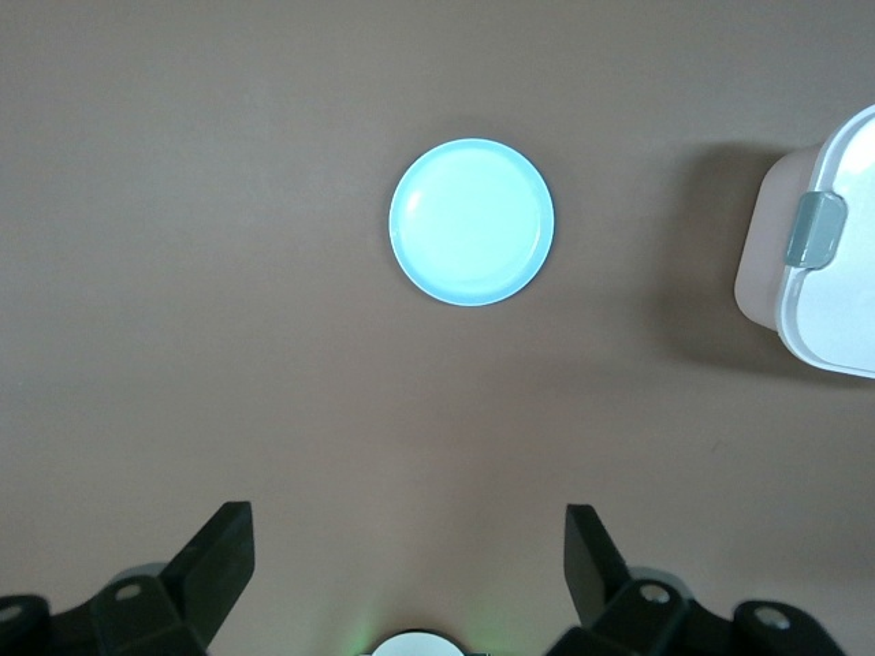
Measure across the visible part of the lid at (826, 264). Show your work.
Real span ≈ 20.0 cm
Opposite edges: (826, 142), (826, 368)
Span in pixels = 368 − 142 = 226 px
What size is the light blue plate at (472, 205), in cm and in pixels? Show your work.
Real span ≈ 18.5 cm
Opposite edges: (471, 140), (471, 305)
Span in pixels = 305 − 140 = 165 px
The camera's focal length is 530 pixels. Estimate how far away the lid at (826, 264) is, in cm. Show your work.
Distance = focal length × real span / span in pixels = 530 × 20.0 / 226 = 46.9 cm
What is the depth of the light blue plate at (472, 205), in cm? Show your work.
Distance = focal length × real span / span in pixels = 530 × 18.5 / 165 = 59.4 cm
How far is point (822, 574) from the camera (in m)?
0.692
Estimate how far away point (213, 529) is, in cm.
13.2
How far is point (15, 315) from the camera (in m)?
0.653
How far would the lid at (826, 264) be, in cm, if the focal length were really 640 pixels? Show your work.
Distance = focal length × real span / span in pixels = 640 × 20.0 / 226 = 56.6 cm
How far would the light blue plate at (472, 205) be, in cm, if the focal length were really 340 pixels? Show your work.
Distance = focal length × real span / span in pixels = 340 × 18.5 / 165 = 38.1 cm
